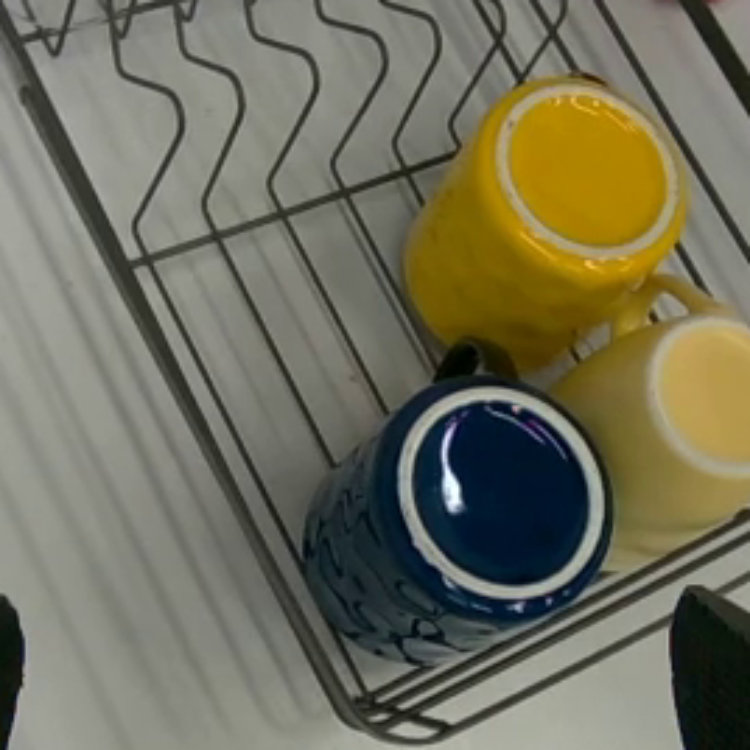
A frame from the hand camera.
Q: To move the rack at (250,102) farther from the middle of the picture, which way would it have to go, left or right?
A: Left.
Q: Would you need to add to the yellow mug at (552,214)'s x-coordinate to reach the centre's x?
A: No.
